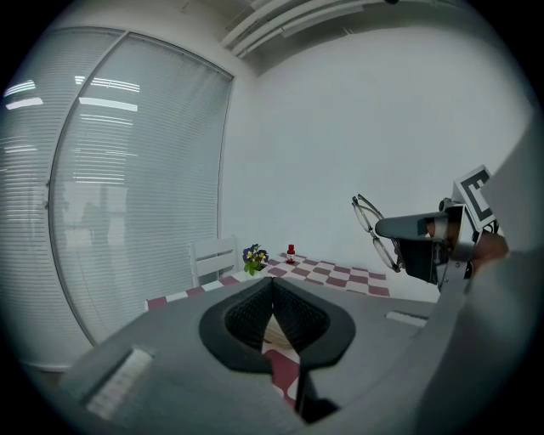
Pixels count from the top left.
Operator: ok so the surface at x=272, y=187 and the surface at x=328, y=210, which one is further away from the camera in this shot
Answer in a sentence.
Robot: The surface at x=272, y=187 is further.
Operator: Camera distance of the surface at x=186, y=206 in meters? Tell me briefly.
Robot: Looks like 0.737 m.
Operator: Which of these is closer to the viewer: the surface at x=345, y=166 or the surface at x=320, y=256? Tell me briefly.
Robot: The surface at x=345, y=166.
